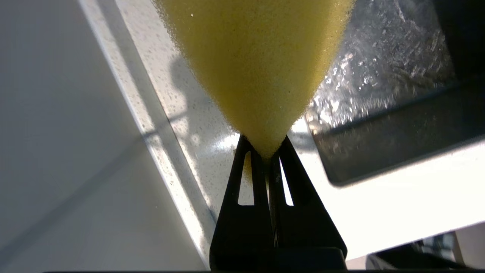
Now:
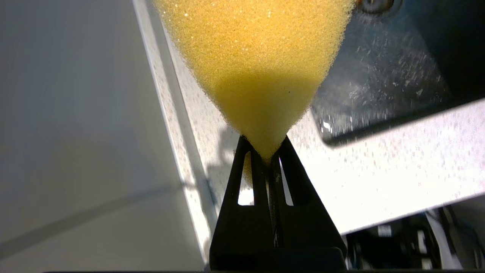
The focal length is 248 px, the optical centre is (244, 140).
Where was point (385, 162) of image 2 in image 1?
[389, 196]
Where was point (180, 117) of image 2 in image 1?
[179, 173]
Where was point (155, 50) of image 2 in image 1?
[137, 104]
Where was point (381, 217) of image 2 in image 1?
[380, 243]
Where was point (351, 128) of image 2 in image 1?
[350, 119]
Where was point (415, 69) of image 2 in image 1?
[422, 47]
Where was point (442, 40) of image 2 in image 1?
[457, 9]
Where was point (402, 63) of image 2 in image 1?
[408, 38]
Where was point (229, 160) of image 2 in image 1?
hidden
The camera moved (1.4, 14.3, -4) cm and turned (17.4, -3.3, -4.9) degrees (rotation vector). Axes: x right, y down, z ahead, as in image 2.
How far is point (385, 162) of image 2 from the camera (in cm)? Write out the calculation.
Match in image 1: (389, 196)
Lens distortion: small
Without the rotation = (389, 196) rotated by (-17.4, 3.3, 4.9) degrees = (421, 304)
Parallax in y = 304 - 162 = 142 px
Pixels from centre = 304 - 140 = 164 px
Depth = (focal length * move down - pixels from centre * move ahead) / parallax = (248 * 14.3 - 164 * (-4)) / 142 = (3546.4 - (-656)) / 142 = 4202.4 / 142 = 29.6 cm
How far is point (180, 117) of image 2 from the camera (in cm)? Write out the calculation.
Match in image 1: (179, 173)
Lens distortion: small
Without the rotation = (179, 173) rotated by (-17.4, 3.3, 4.9) degrees = (183, 249)
Parallax in y = 249 - 117 = 132 px
Pixels from centre = 249 - 140 = 109 px
Depth = (focal length * move down - pixels from centre * move ahead) / parallax = (248 * 14.3 - 109 * (-4)) / 132 = (3546.4 - (-436)) / 132 = 3982.4 / 132 = 30.2 cm
